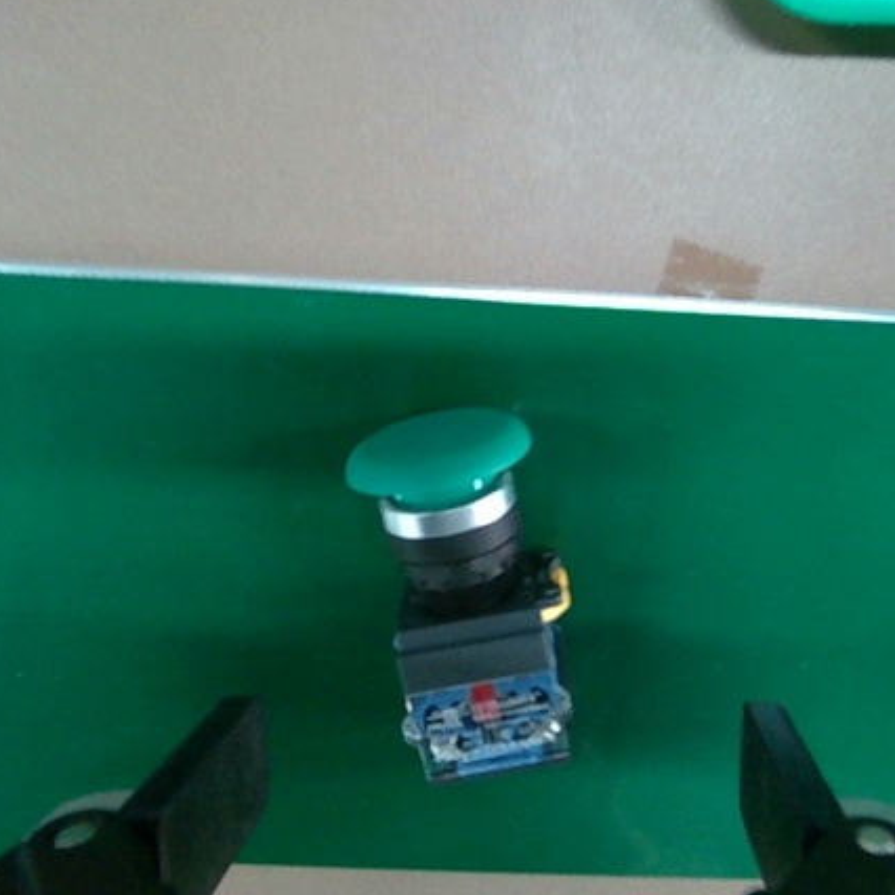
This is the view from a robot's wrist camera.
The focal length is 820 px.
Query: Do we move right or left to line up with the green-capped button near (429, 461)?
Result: left
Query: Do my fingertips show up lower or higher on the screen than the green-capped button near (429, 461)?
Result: lower
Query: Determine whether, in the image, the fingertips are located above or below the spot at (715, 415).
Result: below
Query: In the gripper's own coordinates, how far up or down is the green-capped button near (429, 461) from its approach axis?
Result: up 5.1 cm
